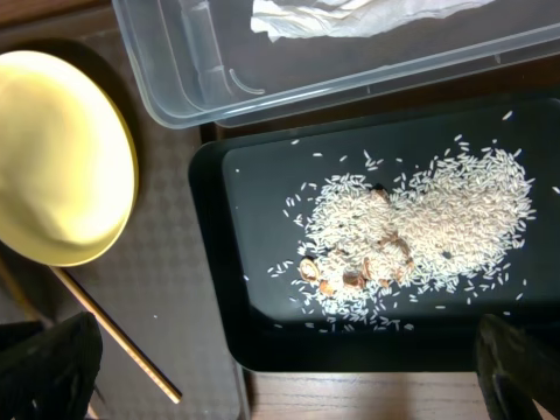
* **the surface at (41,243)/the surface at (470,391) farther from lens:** The surface at (41,243)
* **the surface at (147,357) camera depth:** 38 cm
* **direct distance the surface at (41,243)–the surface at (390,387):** 35 cm
